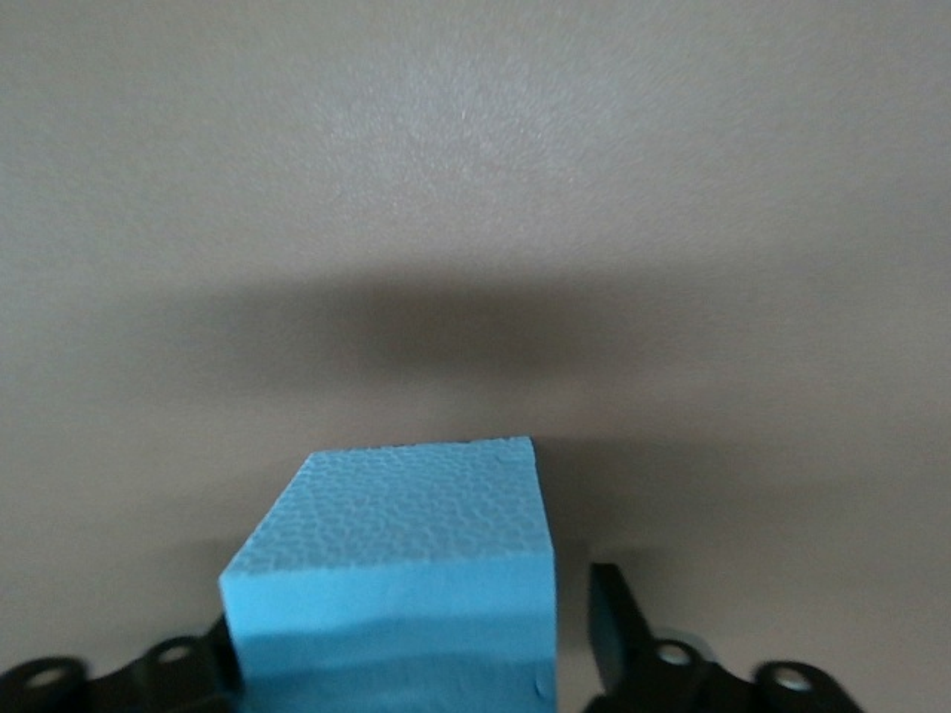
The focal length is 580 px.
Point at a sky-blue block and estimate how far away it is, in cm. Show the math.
Pixel: (391, 587)
Edges: (223, 574), (553, 574)
Size in the image = 553 - 223 = 330 px
Real size ~ 5.8 cm
Distance from the camera = focal length * real size / size in the image = 580 * 5.8 / 330 = 10.2 cm
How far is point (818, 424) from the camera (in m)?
0.15
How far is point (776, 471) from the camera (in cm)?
15.9
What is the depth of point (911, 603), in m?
0.17
